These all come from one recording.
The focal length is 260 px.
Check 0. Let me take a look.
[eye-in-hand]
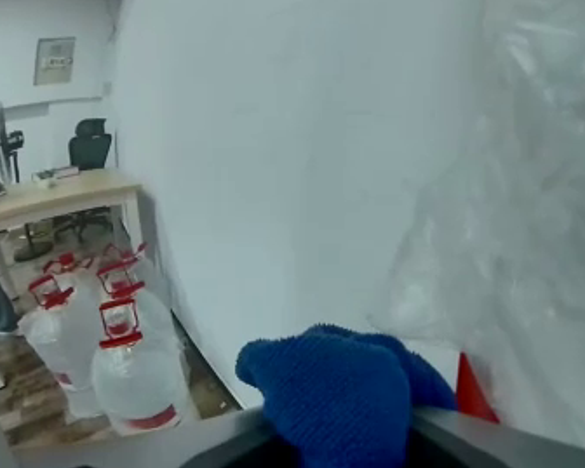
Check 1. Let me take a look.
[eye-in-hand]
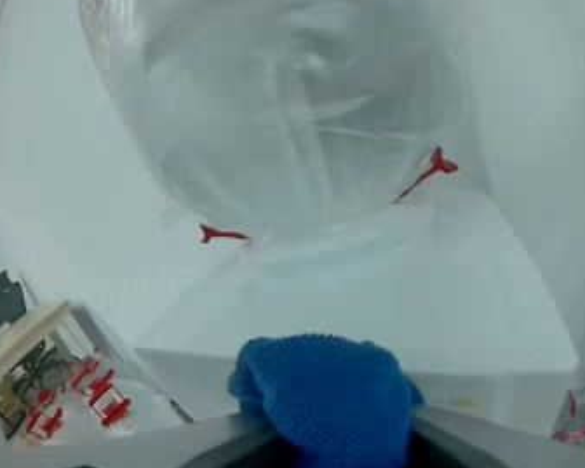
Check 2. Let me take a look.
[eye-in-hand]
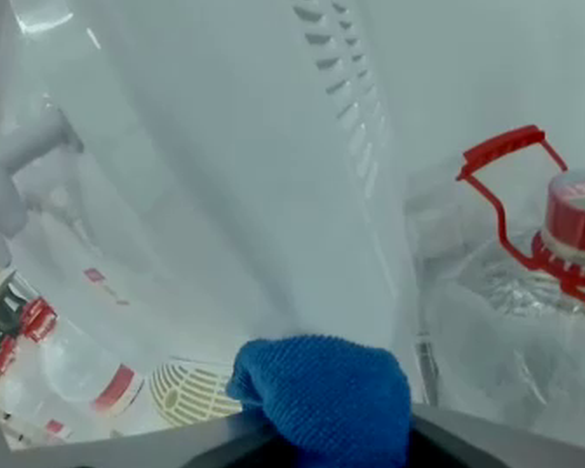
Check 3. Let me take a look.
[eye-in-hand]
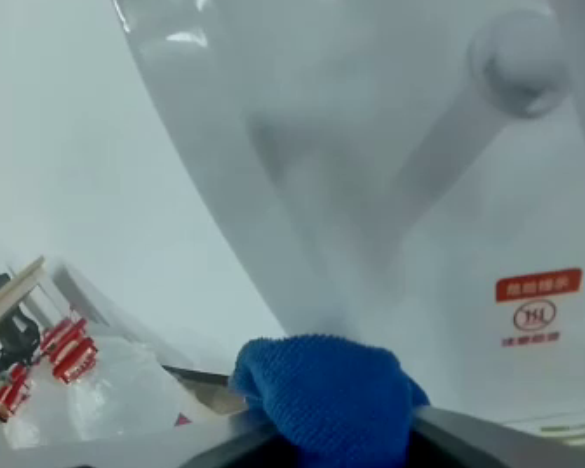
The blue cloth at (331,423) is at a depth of 62 millimeters.
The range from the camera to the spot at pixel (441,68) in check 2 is 219 millimeters.
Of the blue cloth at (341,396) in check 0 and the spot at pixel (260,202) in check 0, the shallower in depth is the blue cloth at (341,396) in check 0.
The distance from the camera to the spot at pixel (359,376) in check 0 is 67 millimeters.
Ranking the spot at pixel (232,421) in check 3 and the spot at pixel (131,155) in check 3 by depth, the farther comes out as the spot at pixel (131,155) in check 3.
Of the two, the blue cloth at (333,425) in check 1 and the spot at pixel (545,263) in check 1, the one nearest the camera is the blue cloth at (333,425) in check 1.
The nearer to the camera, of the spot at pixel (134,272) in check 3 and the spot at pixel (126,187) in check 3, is the spot at pixel (126,187) in check 3.
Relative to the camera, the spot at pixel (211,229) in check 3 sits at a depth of 475 millimeters.
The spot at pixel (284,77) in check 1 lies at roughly 109 millimeters from the camera.
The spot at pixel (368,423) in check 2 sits 61 millimeters from the camera.
